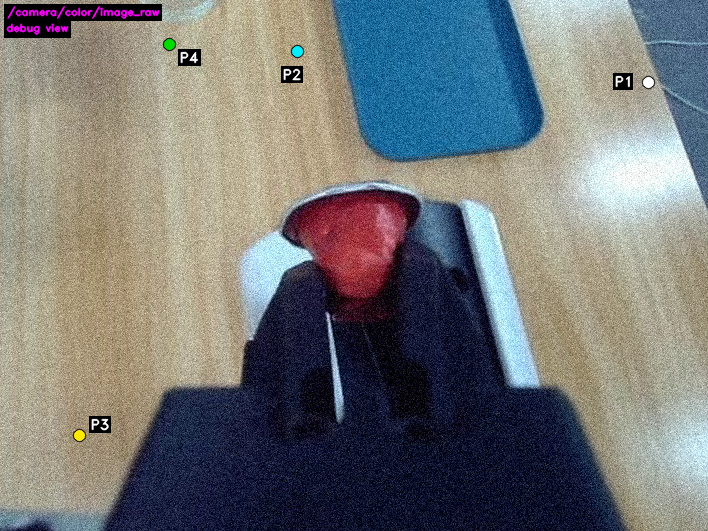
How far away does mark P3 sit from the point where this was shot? 0.312 metres.
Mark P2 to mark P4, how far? 0.106 metres.
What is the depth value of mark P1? 0.455 metres.
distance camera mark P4 0.400 metres.
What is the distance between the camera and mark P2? 0.414 metres.
